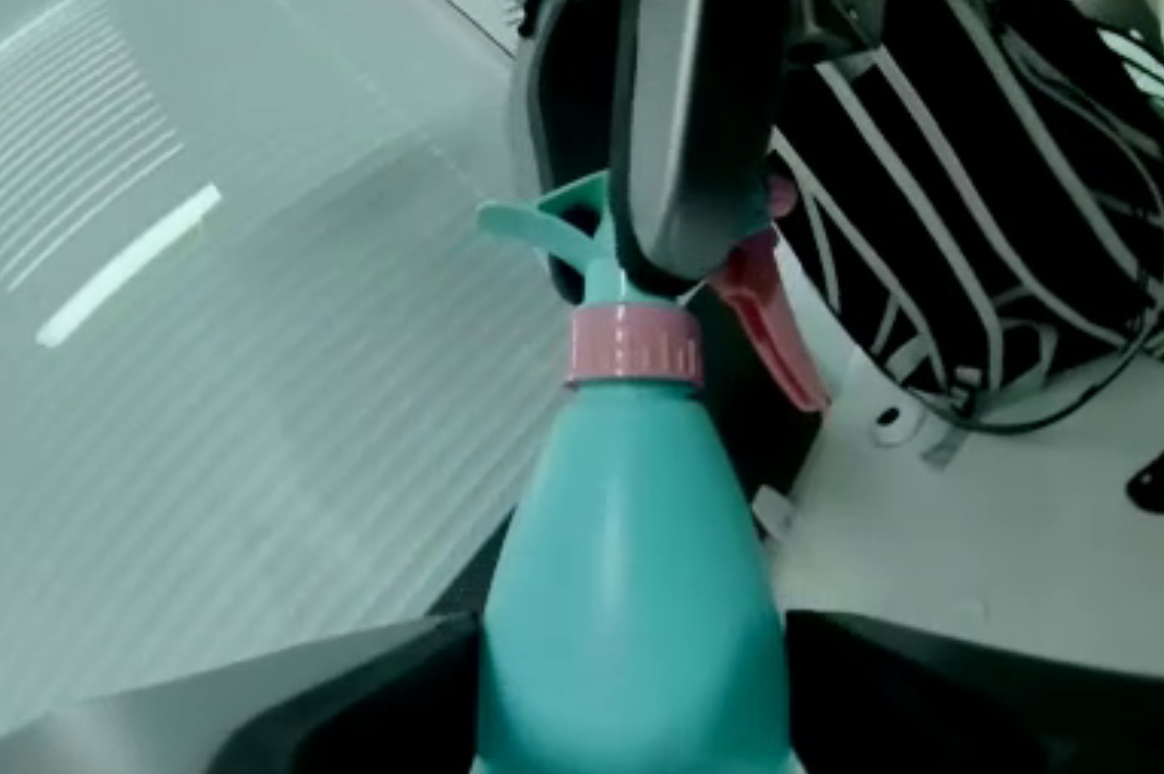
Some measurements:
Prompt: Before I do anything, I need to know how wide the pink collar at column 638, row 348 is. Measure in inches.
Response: Approximately 0.6in.

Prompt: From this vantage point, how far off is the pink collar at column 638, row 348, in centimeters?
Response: Around 8.6cm.

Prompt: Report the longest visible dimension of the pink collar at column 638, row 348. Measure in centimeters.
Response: It's 2.5cm long.

